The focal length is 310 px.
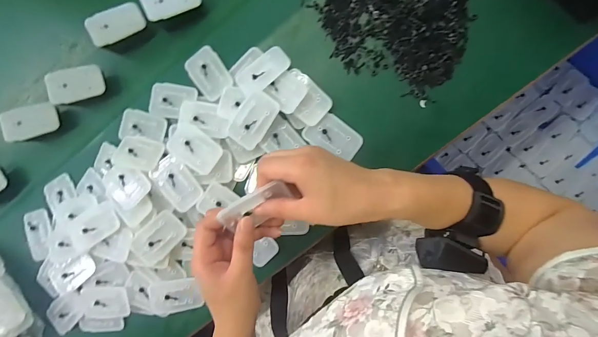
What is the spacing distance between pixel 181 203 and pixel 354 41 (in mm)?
296

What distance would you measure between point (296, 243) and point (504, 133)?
51.3 cm

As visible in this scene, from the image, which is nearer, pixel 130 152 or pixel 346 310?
pixel 346 310

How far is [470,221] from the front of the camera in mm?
279

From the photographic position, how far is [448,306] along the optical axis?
0.21m

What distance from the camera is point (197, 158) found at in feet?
1.26

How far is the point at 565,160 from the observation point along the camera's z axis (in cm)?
61.5

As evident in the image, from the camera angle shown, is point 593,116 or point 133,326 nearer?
point 133,326

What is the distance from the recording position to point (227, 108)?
1.280 ft

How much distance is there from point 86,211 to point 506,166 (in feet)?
2.45

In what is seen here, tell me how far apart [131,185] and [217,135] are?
0.13 metres

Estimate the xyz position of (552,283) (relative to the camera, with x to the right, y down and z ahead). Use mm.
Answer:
(167, 75, 202)

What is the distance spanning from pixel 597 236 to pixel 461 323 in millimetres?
140

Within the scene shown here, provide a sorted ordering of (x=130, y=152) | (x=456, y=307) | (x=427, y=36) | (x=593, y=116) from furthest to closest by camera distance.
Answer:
(x=593, y=116), (x=130, y=152), (x=427, y=36), (x=456, y=307)

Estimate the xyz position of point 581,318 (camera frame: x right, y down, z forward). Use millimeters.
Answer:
(145, 77, 158)

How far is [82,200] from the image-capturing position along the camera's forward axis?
419mm

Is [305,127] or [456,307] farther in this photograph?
[305,127]

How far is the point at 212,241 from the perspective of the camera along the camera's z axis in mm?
292

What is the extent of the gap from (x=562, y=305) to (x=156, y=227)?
398 mm

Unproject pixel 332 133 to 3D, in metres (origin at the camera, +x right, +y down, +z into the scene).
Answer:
(0.041, -0.043, 0.385)

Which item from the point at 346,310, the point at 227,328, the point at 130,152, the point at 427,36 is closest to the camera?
the point at 346,310

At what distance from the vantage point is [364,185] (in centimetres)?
25.1

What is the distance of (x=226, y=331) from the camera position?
0.29 metres
